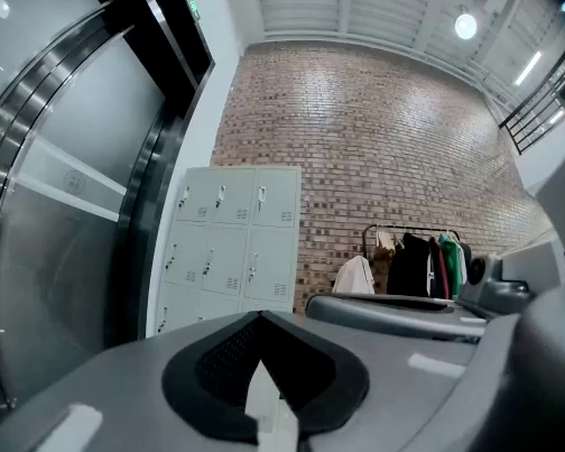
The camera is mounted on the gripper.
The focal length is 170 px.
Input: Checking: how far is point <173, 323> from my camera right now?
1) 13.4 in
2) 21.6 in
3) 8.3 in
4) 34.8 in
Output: 4) 34.8 in
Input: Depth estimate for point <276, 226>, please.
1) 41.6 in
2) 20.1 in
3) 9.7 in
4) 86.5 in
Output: 1) 41.6 in
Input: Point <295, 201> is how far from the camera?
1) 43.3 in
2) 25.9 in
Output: 1) 43.3 in
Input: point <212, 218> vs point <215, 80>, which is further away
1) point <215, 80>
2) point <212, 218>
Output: 1) point <215, 80>
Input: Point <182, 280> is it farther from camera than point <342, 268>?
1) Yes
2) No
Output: 2) No
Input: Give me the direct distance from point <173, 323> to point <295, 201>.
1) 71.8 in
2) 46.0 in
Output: 2) 46.0 in
